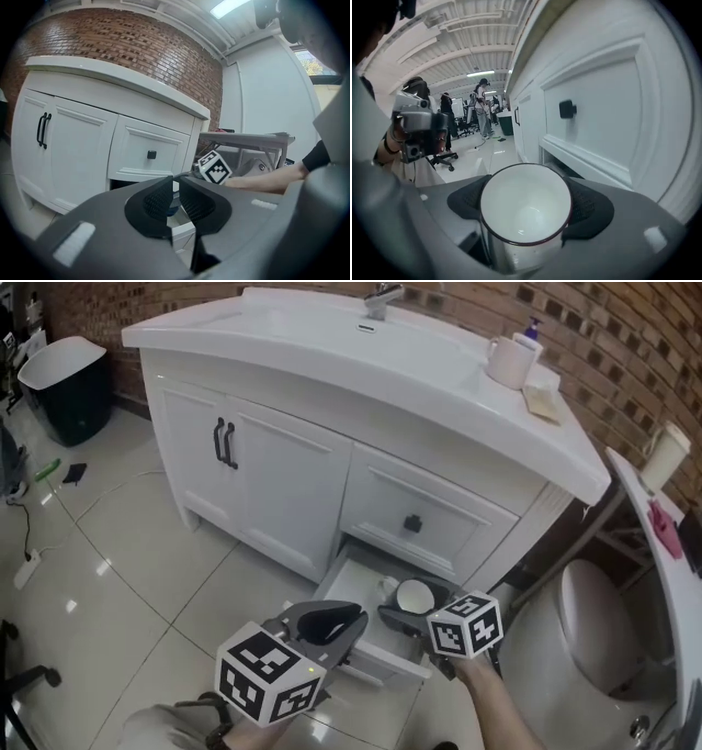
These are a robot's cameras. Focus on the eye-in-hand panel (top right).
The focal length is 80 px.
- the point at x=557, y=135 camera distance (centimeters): 19
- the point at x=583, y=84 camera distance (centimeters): 9
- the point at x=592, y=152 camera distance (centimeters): 11
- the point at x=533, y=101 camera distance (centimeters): 26
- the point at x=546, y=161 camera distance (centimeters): 30
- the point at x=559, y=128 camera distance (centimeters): 18
